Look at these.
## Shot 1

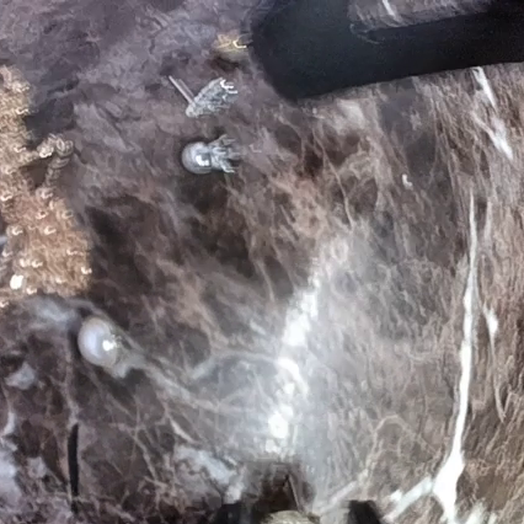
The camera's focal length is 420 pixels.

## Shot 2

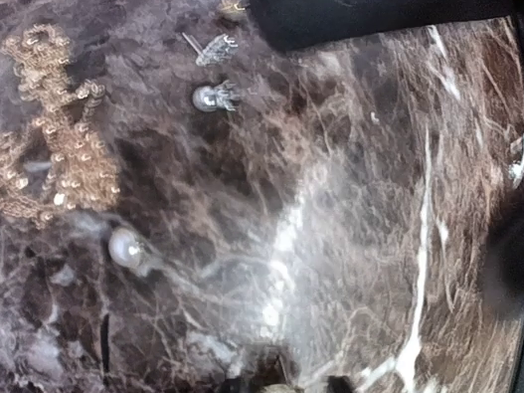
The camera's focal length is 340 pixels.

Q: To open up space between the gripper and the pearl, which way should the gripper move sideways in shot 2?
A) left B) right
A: B
